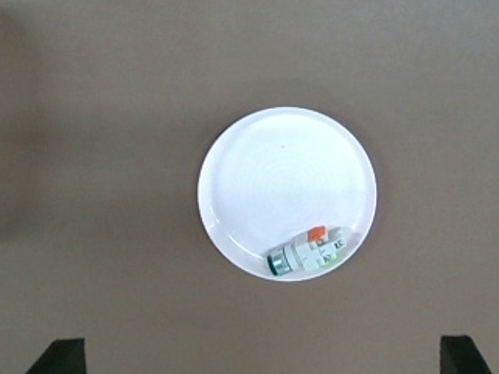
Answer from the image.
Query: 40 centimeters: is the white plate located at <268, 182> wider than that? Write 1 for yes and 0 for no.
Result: 0
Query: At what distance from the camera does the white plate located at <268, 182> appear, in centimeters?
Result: 63.0
